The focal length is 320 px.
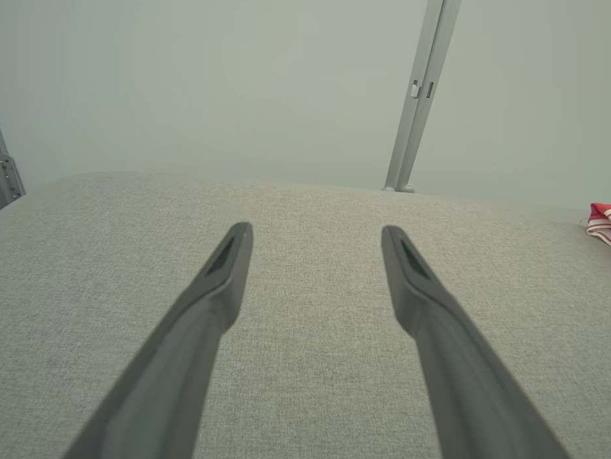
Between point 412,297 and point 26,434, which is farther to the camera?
point 26,434

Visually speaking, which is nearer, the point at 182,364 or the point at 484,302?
the point at 182,364

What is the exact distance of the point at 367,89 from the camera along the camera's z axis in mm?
695

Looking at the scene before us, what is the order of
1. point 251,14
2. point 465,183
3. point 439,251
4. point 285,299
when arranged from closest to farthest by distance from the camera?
point 285,299
point 439,251
point 251,14
point 465,183

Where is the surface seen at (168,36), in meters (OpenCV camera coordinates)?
(-0.277, -0.392, 0.626)

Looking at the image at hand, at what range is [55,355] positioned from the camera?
0.708 feet

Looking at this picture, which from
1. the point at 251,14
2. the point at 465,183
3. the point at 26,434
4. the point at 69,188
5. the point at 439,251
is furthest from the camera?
the point at 465,183

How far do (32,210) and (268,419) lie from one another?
0.37 metres

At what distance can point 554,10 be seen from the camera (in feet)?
2.04

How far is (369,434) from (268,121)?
65.7cm

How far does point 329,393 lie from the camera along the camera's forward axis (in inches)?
8.54

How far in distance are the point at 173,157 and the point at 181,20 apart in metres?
0.30

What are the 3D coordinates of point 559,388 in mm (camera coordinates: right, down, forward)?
(187, 118, 233)

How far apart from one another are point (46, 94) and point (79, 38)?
0.16 meters

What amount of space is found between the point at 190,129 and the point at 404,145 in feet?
1.66

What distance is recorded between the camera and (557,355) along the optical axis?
255 mm

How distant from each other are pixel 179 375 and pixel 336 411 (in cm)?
17.6

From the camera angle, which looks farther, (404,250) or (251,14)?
(251,14)

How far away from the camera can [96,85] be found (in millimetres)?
671

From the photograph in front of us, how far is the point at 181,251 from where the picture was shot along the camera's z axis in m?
0.31

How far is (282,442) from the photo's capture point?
7.57 inches

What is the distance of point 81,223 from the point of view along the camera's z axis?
341 mm

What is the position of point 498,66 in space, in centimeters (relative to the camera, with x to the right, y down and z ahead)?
(42.3, -35.8, 67.9)
